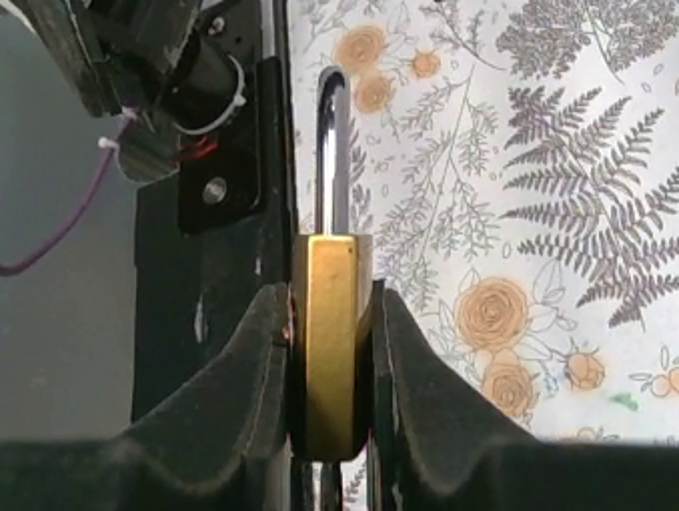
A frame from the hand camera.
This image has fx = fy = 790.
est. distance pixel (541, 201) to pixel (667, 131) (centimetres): 7.4
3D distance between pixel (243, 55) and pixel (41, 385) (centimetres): 28.0
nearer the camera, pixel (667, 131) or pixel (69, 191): pixel (667, 131)
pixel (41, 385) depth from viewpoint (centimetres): 57.1
